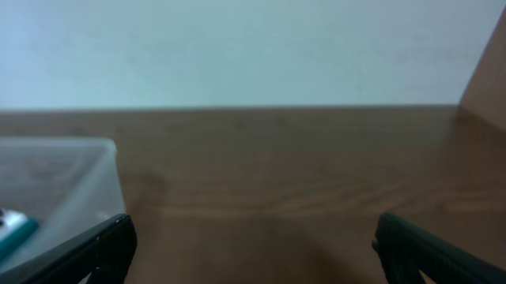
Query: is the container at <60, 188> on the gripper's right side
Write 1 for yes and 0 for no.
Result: 0
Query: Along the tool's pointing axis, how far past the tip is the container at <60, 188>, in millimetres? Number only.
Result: 217
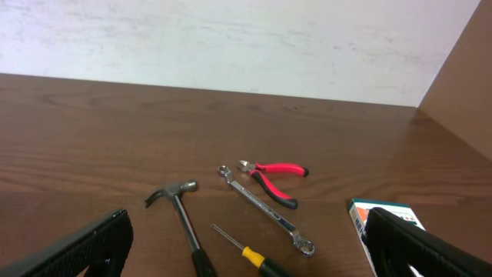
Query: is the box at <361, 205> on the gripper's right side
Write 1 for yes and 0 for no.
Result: 1
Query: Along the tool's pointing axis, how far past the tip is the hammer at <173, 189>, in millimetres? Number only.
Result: 185
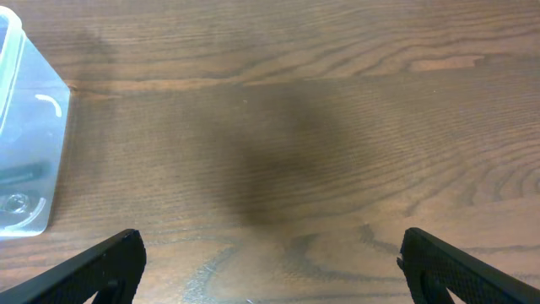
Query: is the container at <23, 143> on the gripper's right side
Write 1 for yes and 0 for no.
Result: 0
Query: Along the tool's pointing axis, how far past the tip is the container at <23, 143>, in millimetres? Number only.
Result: 182
